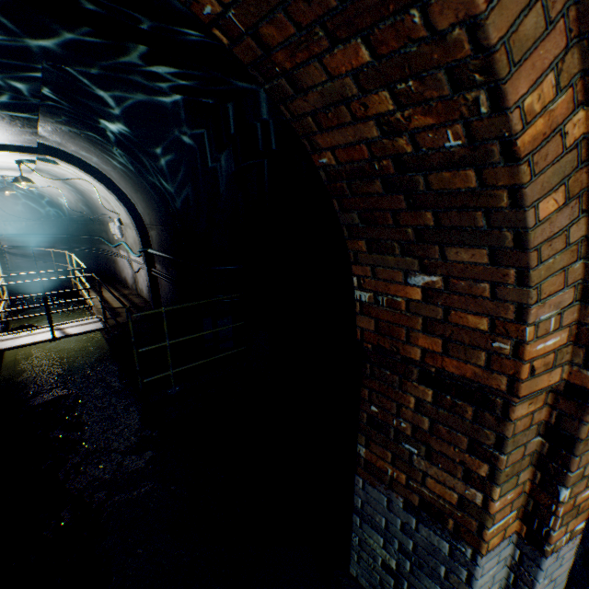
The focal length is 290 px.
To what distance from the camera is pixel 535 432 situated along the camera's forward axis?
1.51 m

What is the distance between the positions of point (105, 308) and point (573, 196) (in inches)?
279

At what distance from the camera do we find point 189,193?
4.96 metres

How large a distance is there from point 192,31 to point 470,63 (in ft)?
7.24

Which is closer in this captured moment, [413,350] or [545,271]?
[545,271]

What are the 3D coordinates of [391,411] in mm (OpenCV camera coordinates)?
(611, 739, 1854)

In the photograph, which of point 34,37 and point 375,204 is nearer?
point 375,204

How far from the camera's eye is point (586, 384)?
1.30 metres

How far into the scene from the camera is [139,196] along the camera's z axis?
6238 mm

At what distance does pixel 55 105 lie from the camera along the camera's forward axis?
147 inches

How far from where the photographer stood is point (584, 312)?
1.24 meters

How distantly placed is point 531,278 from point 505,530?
4.97ft

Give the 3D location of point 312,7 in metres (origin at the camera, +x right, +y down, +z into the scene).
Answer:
(0.05, -0.79, 0.81)

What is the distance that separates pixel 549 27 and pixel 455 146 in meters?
0.33

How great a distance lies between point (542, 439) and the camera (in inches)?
59.8

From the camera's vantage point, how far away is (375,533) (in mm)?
2160

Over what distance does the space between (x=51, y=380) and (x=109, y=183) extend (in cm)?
450

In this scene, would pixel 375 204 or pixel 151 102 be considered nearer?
pixel 375 204

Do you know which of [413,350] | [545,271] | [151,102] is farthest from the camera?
[151,102]

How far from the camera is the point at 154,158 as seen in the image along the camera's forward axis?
13.9 feet

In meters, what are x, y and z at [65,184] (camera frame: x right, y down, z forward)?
(-7.88, -3.79, 10.15)

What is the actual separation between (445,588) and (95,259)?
47.7ft

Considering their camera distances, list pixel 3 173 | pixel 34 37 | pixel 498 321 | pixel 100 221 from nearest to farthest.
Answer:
pixel 498 321
pixel 34 37
pixel 3 173
pixel 100 221
